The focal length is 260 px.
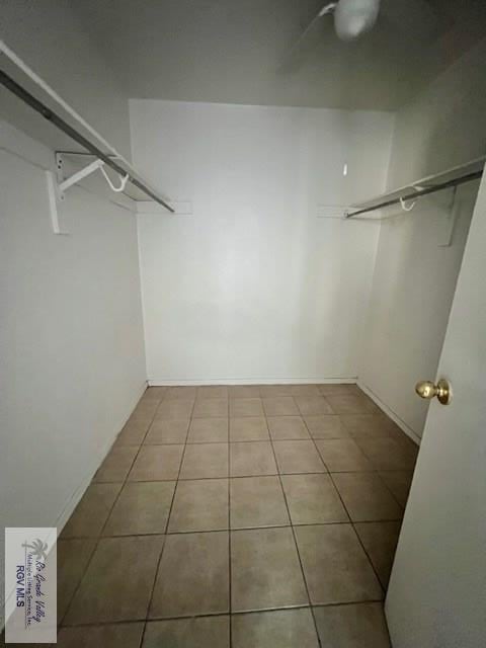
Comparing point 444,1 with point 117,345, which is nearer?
point 444,1

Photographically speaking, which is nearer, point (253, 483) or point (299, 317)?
point (253, 483)

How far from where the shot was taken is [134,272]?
217 cm

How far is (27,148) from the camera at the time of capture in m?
1.02

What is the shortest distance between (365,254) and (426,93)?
3.69 feet

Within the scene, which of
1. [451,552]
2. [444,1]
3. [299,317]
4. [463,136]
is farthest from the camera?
[299,317]

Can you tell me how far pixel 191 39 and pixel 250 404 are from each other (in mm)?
2443

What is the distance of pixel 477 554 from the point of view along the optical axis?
543 mm

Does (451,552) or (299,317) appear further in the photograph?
(299,317)

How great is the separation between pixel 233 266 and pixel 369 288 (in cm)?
128

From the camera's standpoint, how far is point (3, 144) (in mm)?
906

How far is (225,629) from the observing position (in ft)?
3.04

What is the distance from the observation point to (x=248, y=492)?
145 cm

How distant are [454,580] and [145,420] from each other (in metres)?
1.94

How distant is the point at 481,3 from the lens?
119 centimetres

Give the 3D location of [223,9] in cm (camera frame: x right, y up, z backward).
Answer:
(-9, 149, -124)

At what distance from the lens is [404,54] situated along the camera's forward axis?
4.91ft

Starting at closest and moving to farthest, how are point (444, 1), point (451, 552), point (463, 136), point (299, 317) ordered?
point (451, 552) → point (444, 1) → point (463, 136) → point (299, 317)

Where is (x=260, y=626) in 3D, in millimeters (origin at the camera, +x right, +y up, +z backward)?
(64, -1083, -938)

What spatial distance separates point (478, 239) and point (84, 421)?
5.95 ft

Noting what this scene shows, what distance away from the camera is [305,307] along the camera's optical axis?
8.09 feet

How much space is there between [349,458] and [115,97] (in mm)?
2870

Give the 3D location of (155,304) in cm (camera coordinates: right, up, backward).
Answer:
(-80, 18, -239)
